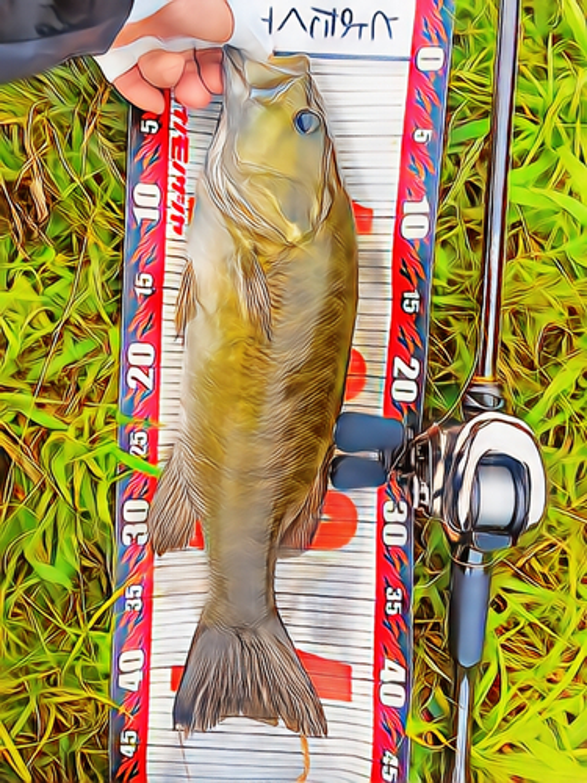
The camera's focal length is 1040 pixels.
Prompt: Along the viewing direction, how far away is the rod grip at [468, 611]?
Response: Estimated at 25.9in.

Prompt: Find the depth of the smallmouth bass at [257, 387].
Response: The smallmouth bass at [257, 387] sits about 26.3in away.

Prompt: I want to know how far the spot at pixel [260, 619] is from the camera.
Response: 27.3in or so.

Prompt: Give me the depth of the spot at pixel [2, 326].
Response: Close to 27.6in.

Prompt: What distance separates the spot at pixel [30, 465] from the camera?
Response: Somewhere near 27.8in.

Prompt: distance camera the spot at pixel [143, 285]
Response: The depth is 27.5in.

